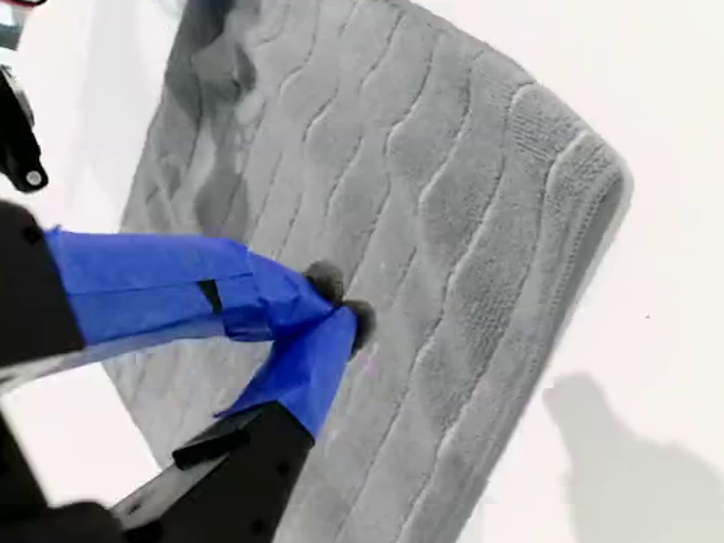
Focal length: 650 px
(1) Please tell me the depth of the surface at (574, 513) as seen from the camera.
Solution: 20.4 cm.
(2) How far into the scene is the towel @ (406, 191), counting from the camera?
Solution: 24.9 cm.
